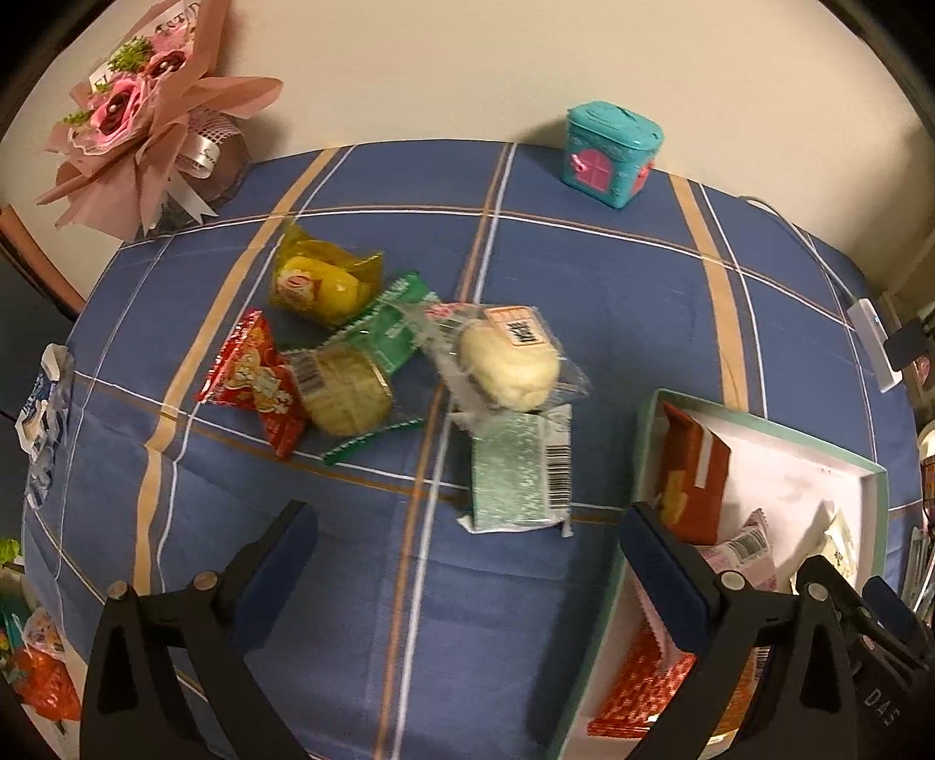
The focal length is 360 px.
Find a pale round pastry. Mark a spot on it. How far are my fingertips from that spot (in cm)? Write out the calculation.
Where the fingertips would meet: pixel (465, 495), depth ≈ 13.1 cm
Pale round pastry: pixel (518, 376), depth ≈ 17.2 cm
Ahead = object depth - fingertip depth = 17.2 - 13.1 = 4.1 cm
Right of the fingertips ≈ 2.5 cm
Down from the fingertips ≈ -4.7 cm
Total distance = √(ahead² + right² + down²) = √(4.1² + 2.5² + (-4.7)²) = 6.7 cm
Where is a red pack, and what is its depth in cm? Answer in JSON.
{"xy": [248, 376], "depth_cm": 18.3}
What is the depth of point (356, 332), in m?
0.184
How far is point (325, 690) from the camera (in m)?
0.150
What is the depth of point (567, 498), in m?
0.171
